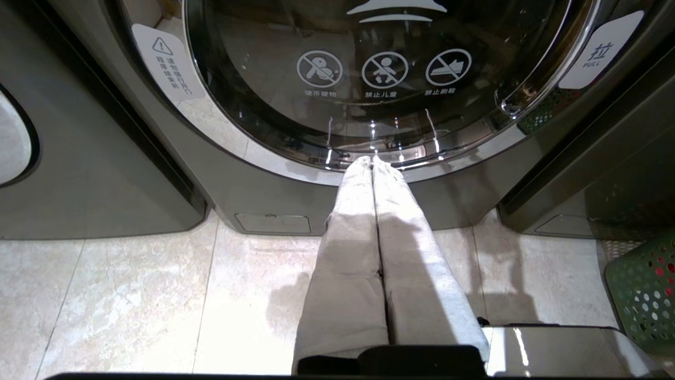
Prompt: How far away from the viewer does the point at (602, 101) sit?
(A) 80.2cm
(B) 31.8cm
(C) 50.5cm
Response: (C) 50.5cm

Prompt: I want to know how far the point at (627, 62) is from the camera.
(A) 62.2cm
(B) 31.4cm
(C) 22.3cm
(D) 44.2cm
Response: (D) 44.2cm

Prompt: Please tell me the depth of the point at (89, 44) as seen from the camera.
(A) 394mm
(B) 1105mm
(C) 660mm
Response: (A) 394mm

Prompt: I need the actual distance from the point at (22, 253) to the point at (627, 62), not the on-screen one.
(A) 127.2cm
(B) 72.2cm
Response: (A) 127.2cm

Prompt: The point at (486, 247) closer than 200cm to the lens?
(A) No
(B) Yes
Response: (B) Yes

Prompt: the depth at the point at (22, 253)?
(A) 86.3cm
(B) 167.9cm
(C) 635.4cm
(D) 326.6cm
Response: (A) 86.3cm

